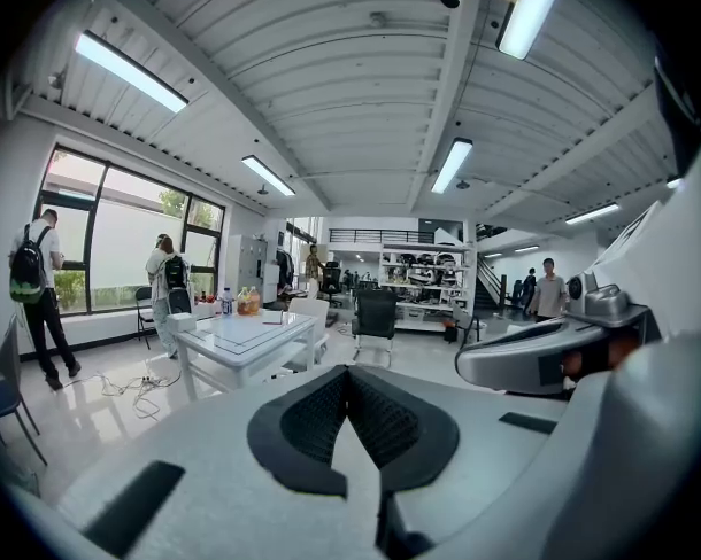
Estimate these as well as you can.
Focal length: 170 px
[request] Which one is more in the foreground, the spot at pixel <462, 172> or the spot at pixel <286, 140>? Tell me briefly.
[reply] That would be the spot at pixel <286, 140>.
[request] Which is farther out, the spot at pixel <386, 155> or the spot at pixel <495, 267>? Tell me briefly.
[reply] The spot at pixel <495, 267>, I'd say.
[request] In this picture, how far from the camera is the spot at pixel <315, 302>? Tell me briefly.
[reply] Roughly 5.8 ft.
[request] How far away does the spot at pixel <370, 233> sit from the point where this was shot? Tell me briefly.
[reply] Around 16.6 ft.
